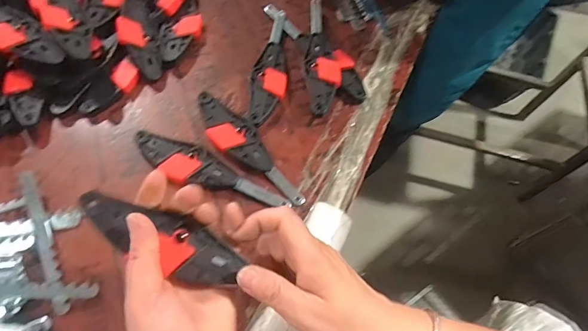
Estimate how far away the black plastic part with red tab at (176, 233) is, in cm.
28.4
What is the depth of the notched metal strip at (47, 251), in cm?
38.7
